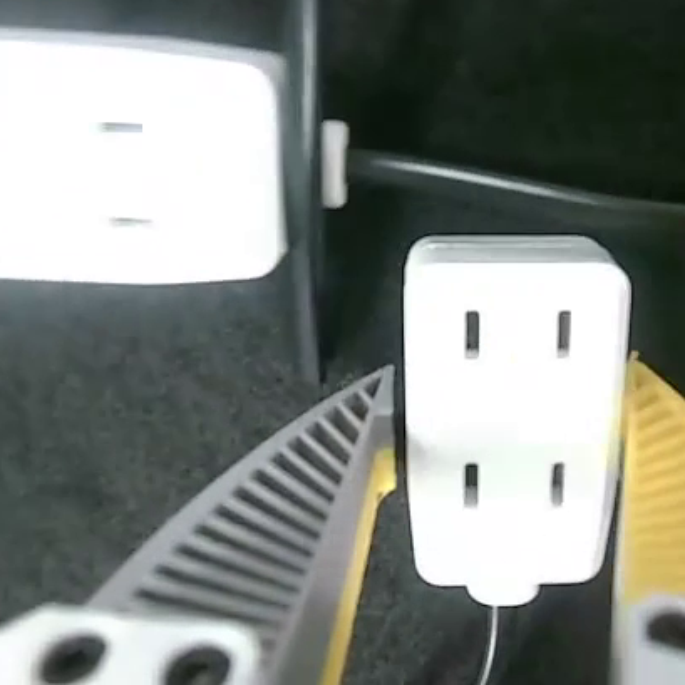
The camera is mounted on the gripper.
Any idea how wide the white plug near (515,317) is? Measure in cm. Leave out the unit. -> 3.0
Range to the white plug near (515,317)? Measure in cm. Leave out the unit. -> 10.2
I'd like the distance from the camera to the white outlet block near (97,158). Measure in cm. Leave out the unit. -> 9.5
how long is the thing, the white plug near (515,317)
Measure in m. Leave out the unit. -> 0.056
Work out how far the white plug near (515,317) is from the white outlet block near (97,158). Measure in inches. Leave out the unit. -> 2.2
